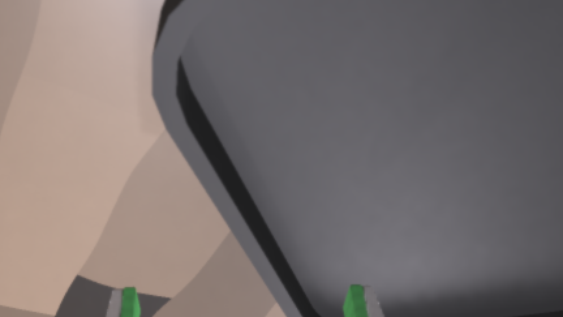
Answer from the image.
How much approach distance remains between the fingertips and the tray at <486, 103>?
1.9 centimetres
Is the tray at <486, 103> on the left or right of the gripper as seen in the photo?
right
